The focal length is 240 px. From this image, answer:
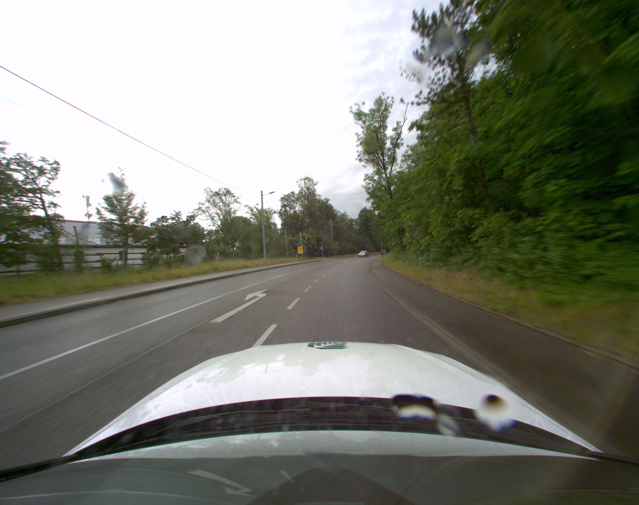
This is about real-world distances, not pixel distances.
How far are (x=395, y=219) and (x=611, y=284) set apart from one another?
52.5ft

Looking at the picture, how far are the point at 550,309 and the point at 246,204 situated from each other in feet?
269

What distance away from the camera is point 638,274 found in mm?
3543

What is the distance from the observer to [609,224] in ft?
14.4

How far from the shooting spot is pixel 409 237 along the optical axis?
48.0 feet

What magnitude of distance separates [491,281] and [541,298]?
1.71 metres

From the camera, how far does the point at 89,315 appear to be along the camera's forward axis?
19.9ft

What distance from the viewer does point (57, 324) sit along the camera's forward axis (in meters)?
5.21

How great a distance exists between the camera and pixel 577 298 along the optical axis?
3.94 metres

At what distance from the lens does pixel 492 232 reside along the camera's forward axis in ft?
21.9

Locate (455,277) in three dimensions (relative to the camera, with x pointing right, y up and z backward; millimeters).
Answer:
(4087, -821, -7430)

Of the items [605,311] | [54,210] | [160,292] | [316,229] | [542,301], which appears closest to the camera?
[605,311]

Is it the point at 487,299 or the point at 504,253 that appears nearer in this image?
the point at 487,299

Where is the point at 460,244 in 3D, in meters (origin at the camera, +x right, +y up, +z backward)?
(5.33, 0.24, -9.35)

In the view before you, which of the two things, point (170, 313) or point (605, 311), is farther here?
point (170, 313)

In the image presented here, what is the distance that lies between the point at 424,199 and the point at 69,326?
44.4 ft

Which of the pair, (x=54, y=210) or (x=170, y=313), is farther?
(x=54, y=210)

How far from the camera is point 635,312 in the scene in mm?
3135

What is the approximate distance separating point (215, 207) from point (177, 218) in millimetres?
23586

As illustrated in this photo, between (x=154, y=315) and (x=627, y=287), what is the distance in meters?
9.02

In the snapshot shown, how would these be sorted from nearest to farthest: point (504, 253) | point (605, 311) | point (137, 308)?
point (605, 311)
point (504, 253)
point (137, 308)

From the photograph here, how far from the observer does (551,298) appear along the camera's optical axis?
4293 millimetres

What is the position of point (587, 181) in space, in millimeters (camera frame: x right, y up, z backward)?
(5392, 1401, -4892)
